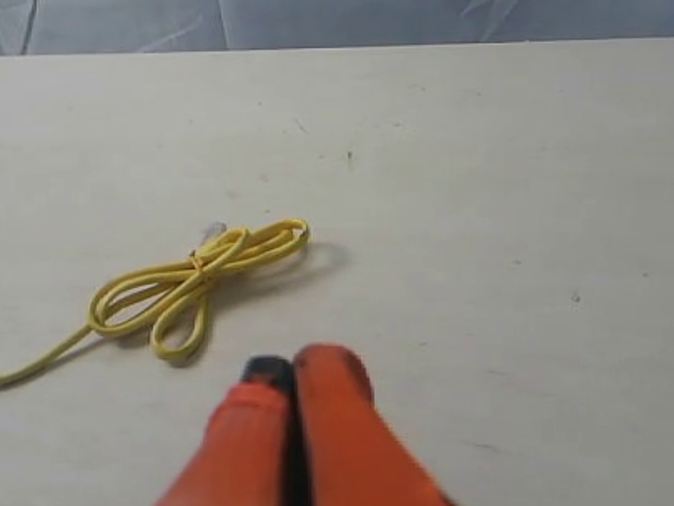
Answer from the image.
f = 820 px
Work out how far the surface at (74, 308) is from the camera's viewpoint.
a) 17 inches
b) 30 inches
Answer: a) 17 inches
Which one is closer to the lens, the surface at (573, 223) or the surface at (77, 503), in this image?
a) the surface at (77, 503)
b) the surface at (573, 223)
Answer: a) the surface at (77, 503)
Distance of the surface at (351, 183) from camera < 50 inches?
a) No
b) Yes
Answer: b) Yes
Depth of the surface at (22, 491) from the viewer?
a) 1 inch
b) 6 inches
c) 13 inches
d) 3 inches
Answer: c) 13 inches
